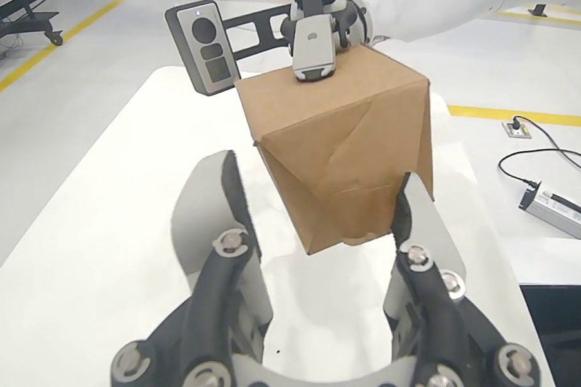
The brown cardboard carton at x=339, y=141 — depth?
123 millimetres.
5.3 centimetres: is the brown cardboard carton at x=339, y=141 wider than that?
Yep.
